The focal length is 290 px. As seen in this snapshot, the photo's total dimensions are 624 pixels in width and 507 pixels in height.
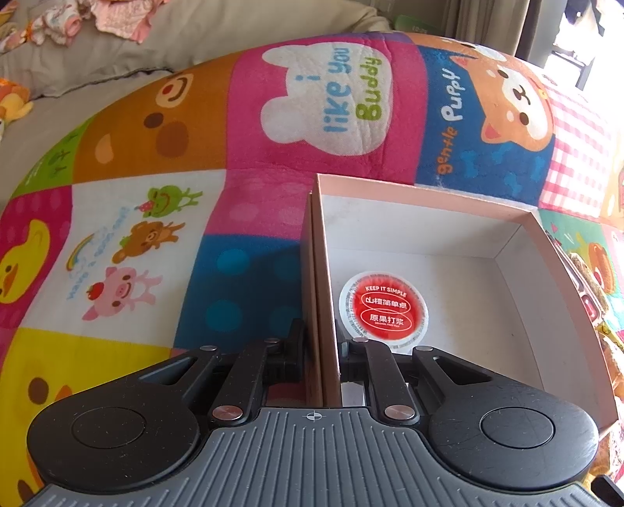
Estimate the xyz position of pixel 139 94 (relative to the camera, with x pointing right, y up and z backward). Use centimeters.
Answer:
(-20.0, 18.9, -25.4)

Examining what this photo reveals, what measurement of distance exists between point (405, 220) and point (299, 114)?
0.151 m

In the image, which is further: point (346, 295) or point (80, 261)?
point (80, 261)

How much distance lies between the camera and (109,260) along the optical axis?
0.685ft

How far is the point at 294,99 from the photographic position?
0.250 metres

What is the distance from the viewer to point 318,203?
14.4 cm

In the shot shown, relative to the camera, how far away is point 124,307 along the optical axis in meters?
0.173

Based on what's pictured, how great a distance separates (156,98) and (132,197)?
110 millimetres

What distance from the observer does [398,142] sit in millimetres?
270

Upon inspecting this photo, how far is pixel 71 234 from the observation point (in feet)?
0.813

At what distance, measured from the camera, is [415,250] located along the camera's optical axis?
212 millimetres

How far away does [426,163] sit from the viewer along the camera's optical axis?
281mm

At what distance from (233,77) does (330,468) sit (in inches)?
12.15

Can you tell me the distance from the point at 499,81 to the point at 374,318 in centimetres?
32.1

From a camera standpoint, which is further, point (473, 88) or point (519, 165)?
point (519, 165)

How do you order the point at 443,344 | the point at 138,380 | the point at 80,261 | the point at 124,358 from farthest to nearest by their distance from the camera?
the point at 80,261, the point at 443,344, the point at 124,358, the point at 138,380

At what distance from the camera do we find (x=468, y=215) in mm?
195

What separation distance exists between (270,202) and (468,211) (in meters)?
0.165

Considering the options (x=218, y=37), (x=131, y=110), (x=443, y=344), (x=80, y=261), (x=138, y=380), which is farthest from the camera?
(x=218, y=37)

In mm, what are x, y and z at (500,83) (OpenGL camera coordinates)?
(226, 209, -248)

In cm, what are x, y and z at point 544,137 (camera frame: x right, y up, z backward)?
(29.7, 15.3, -25.8)

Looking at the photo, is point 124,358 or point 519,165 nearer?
point 124,358

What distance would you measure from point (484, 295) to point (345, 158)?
18.3cm
